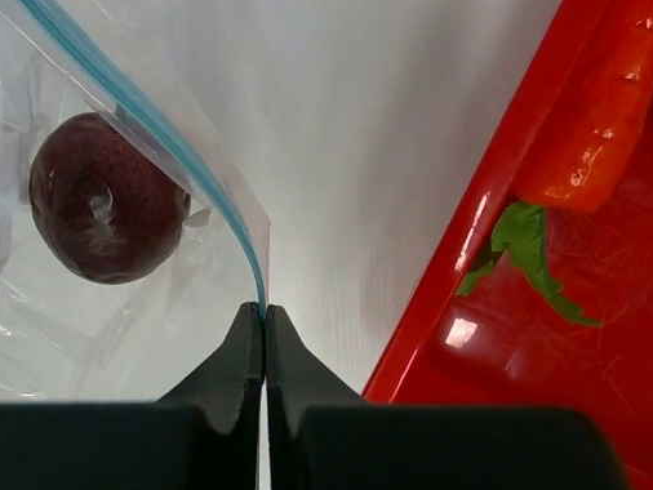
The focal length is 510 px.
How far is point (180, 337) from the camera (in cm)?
33.2
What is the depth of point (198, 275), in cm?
31.5
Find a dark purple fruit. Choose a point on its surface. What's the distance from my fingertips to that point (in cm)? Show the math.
Where the fingertips would meet: at (263, 317), depth ≈ 14.9 cm
Dark purple fruit: at (107, 213), depth ≈ 16.5 cm
Forward = object depth − fingertip depth = 16.5 − 14.9 = 1.6 cm
Right of the fingertips ≈ -5.1 cm
Down from the fingertips ≈ -3.2 cm
Straight-line distance = √(forward² + right² + down²) = √(1.6² + (-5.1)² + (-3.2)²) = 6.2 cm
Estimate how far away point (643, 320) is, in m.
0.244
